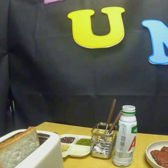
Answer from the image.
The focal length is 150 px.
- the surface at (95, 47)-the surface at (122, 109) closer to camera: the surface at (122, 109)
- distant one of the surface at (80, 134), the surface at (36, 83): the surface at (36, 83)
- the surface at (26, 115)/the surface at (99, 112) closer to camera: the surface at (99, 112)
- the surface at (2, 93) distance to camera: 31.3 inches
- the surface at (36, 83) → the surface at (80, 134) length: 16.5 inches
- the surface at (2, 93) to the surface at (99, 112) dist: 23.3 inches
